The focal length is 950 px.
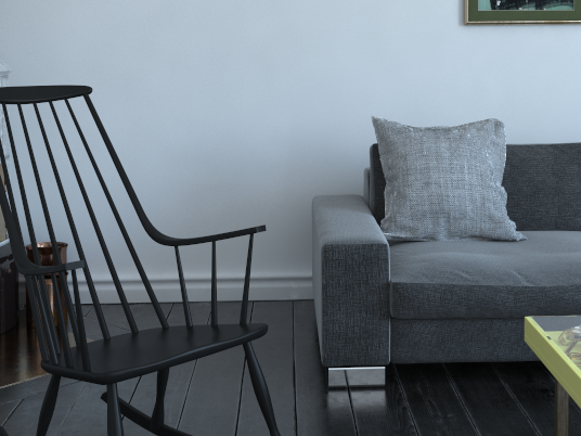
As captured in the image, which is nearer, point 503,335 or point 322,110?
point 503,335

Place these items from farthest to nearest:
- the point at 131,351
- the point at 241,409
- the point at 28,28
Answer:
the point at 28,28 > the point at 241,409 > the point at 131,351

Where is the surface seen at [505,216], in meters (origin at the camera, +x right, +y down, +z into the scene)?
(0.80, -0.01, 3.55)

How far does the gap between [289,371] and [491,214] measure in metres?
0.93

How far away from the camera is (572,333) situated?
11023 millimetres

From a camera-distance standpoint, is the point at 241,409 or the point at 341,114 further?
the point at 341,114

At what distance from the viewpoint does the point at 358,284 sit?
3.14 meters

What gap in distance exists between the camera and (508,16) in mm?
4116

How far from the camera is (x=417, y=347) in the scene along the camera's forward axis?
10.4ft

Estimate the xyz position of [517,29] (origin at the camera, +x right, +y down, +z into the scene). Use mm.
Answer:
(1010, -831, 4134)

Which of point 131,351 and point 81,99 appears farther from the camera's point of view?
point 81,99

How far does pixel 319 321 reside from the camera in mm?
3349

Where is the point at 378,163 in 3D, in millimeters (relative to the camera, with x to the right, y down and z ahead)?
(358, -221, 3860)

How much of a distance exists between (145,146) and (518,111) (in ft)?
5.45

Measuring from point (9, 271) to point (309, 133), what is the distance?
1358mm

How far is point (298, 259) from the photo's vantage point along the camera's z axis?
14.1 feet

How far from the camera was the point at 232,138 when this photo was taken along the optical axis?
13.8 feet

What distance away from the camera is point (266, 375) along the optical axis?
3356 millimetres

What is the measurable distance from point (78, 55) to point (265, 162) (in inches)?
36.7

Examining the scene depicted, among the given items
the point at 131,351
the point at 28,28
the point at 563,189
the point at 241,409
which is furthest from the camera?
the point at 28,28

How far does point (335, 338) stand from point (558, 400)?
2.88 feet

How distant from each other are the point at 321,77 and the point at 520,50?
900 millimetres

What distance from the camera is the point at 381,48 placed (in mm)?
4145
